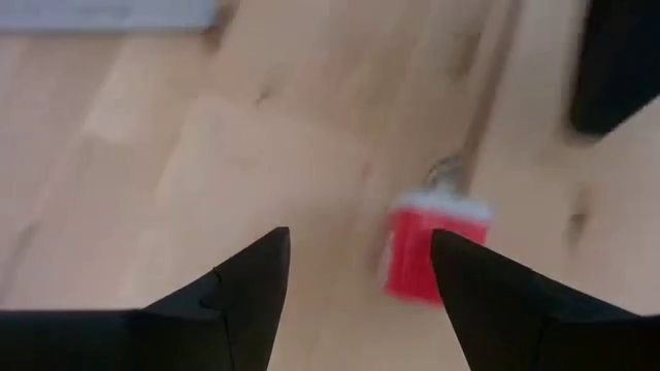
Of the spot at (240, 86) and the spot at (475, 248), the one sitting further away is the spot at (240, 86).
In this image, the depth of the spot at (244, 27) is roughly 15.8 cm.
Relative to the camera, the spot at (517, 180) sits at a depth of 14.9 cm.
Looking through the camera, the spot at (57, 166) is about 14.7 cm away.
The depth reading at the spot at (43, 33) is 15.6 cm.
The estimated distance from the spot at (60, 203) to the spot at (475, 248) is 16.7 cm.
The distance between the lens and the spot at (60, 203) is 14.5 cm.
